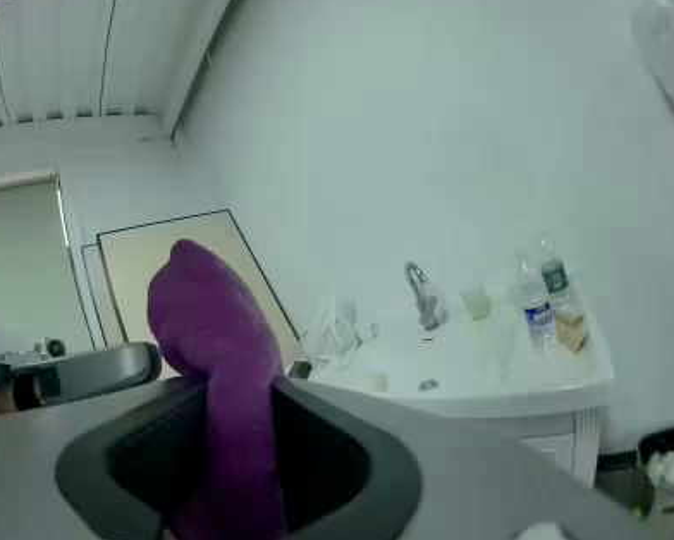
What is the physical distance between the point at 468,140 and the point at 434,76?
0.793ft

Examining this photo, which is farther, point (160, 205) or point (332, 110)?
point (160, 205)

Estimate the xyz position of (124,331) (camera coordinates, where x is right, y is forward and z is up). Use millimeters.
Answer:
(-981, 951, -322)

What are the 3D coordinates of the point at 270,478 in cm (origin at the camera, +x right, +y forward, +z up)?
(-2.1, 9.1, -8.7)

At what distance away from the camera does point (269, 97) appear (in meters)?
1.189

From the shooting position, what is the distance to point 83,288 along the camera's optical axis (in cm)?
104.1

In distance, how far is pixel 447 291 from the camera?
97.2cm

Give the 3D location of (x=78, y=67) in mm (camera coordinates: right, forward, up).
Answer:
(-1541, 812, 1322)

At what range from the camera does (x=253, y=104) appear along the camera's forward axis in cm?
126.9

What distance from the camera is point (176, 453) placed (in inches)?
2.69

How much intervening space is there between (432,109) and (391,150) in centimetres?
20.7

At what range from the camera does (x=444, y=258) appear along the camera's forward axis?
3.122 ft

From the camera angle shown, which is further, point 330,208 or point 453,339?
point 330,208

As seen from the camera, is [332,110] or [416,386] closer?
[416,386]

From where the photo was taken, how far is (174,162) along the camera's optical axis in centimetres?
173.2

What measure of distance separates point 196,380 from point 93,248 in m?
1.747

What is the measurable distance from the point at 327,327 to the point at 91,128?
2240 mm

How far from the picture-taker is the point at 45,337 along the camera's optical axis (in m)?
0.900

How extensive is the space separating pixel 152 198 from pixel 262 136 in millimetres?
983

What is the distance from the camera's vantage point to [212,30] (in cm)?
109.2

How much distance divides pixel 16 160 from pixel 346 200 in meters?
2.227
